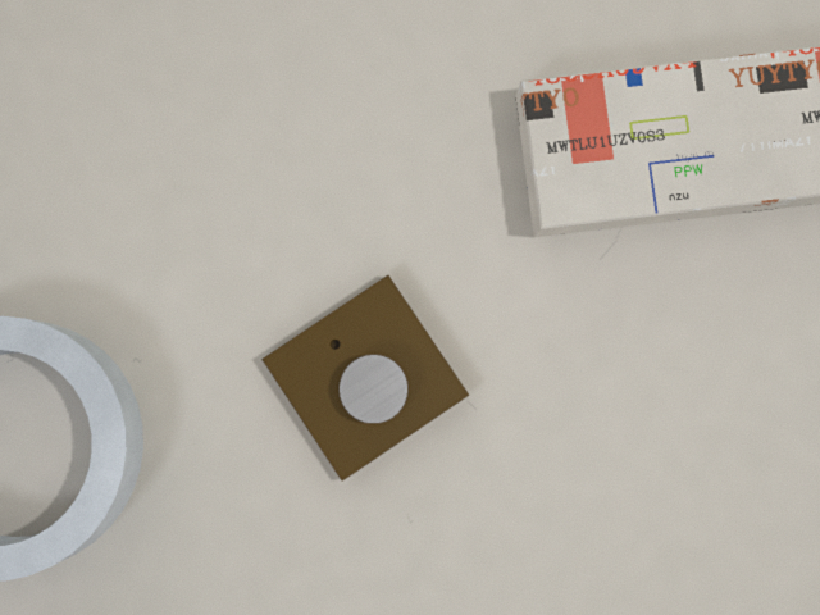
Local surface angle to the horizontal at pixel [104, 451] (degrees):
0°
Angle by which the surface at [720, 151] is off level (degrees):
0°
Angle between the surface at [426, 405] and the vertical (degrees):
90°
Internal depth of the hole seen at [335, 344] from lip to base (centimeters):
0.4 cm
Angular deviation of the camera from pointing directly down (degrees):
5°
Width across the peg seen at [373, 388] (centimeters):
2.7 cm
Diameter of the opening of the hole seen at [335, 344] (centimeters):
0.4 cm
